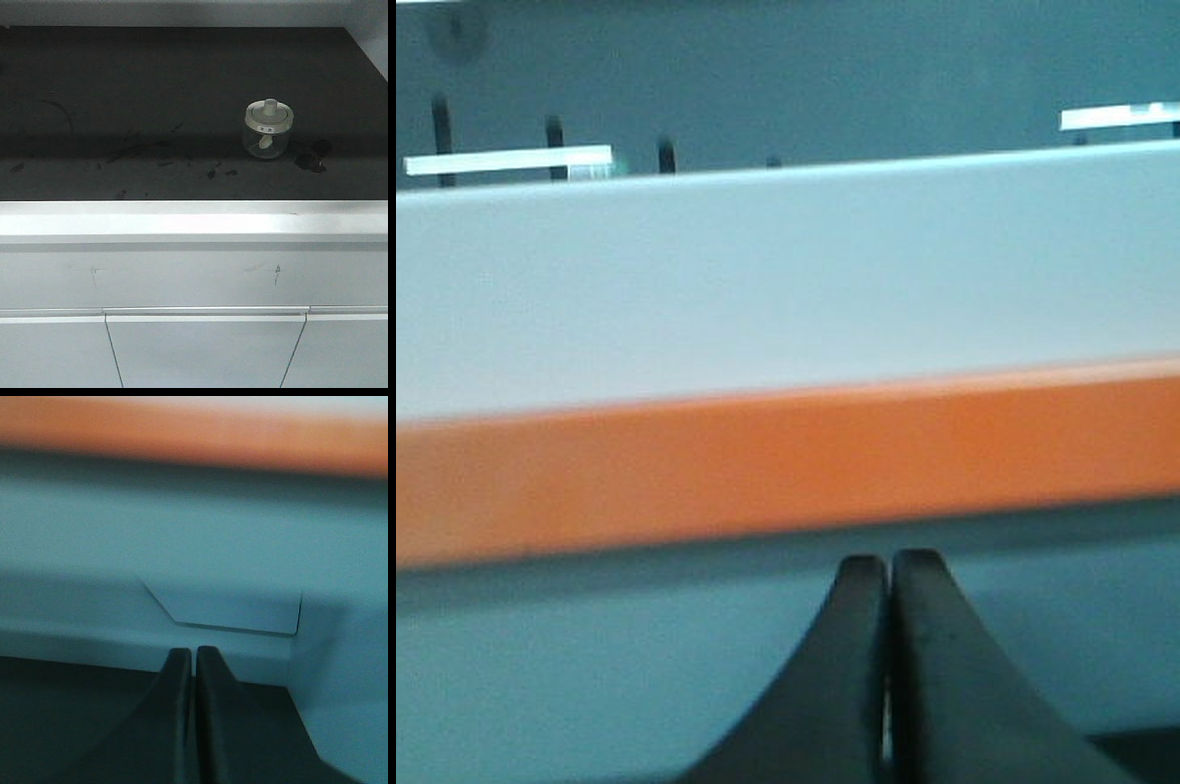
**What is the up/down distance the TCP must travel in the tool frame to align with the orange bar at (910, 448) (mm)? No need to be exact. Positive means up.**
+4

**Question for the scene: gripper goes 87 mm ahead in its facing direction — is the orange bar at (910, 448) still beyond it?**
No

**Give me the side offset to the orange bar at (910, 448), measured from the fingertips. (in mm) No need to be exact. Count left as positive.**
-4

